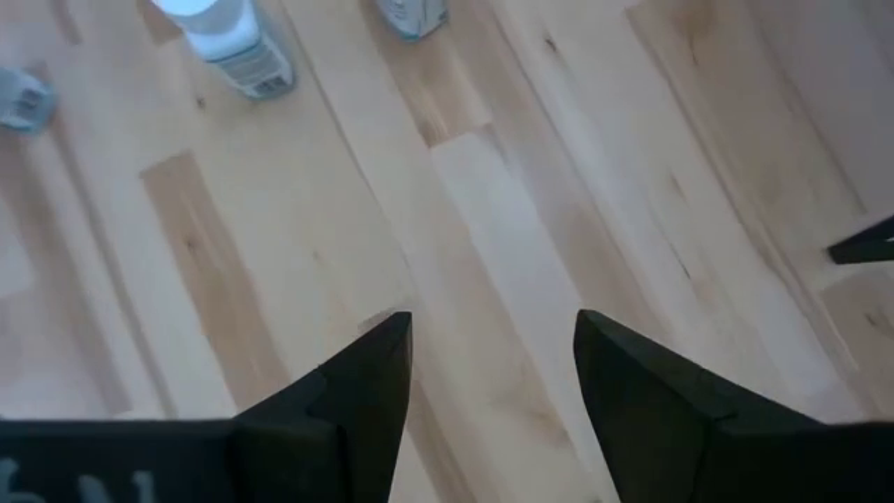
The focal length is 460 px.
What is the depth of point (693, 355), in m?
0.271
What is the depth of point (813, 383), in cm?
26.7
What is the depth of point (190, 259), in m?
0.287
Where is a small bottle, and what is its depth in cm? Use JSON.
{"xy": [25, 95], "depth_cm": 28.0}
